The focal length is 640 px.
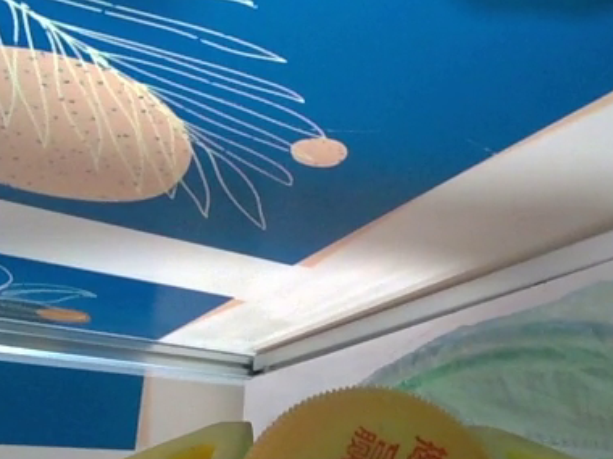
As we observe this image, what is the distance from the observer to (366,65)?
0.30 metres

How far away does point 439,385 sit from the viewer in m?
0.16

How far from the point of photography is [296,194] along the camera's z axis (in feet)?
1.44

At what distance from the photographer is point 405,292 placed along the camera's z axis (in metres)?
0.63

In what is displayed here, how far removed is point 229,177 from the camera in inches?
16.50

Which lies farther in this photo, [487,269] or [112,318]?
[112,318]

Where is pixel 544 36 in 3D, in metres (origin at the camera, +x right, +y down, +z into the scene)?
(0.105, -0.086, 0.274)

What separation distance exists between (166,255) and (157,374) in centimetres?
38.7

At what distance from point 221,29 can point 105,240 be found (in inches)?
11.77

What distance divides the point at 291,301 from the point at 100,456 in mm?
359

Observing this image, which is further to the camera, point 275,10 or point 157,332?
point 157,332

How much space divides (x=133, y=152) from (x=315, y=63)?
14.4 centimetres

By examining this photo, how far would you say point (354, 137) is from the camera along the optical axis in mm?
365

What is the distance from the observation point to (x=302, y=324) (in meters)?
0.78

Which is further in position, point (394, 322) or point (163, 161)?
point (394, 322)

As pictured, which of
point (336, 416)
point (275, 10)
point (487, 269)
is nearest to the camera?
point (336, 416)

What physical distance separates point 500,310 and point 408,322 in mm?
125

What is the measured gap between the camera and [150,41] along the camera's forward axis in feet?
0.96

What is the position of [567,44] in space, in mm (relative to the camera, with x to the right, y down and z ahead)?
(117, -83, 277)

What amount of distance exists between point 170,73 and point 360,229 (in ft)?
0.72

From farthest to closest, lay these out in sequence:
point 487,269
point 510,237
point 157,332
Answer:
point 157,332
point 487,269
point 510,237

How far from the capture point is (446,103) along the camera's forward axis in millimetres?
328

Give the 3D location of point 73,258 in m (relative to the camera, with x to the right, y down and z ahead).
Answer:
(-0.206, 0.026, 0.578)
